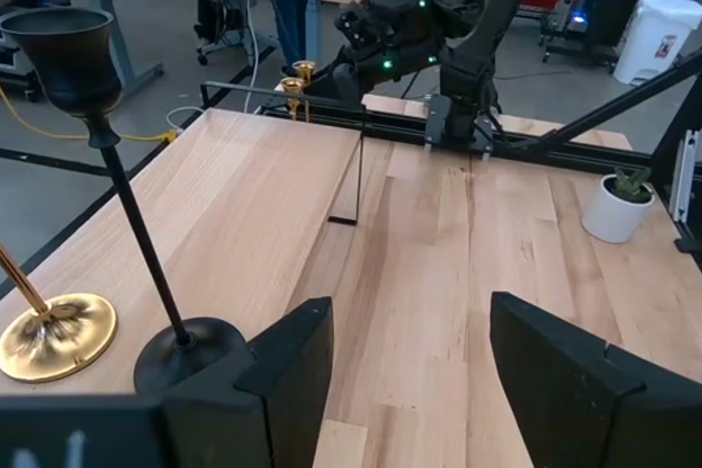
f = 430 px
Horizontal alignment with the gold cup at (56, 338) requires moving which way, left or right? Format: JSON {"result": "left"}
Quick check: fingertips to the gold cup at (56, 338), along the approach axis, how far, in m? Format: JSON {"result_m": 0.133}
